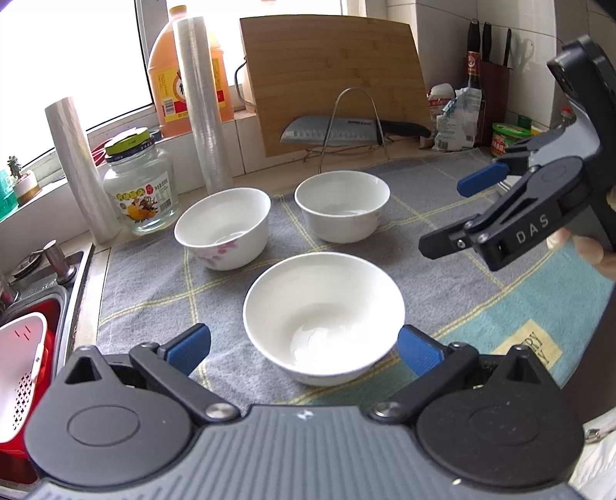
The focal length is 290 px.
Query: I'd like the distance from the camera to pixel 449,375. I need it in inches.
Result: That's 2.9 inches.
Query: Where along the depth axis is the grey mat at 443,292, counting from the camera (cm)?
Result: Looks like 27.2 centimetres.
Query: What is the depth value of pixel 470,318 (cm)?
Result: The depth is 24.3 centimetres.
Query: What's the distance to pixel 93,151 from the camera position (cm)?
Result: Approximately 44.5 centimetres.
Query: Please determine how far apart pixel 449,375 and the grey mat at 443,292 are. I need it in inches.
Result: 8.8 inches
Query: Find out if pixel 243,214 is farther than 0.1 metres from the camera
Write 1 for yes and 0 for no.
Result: 1
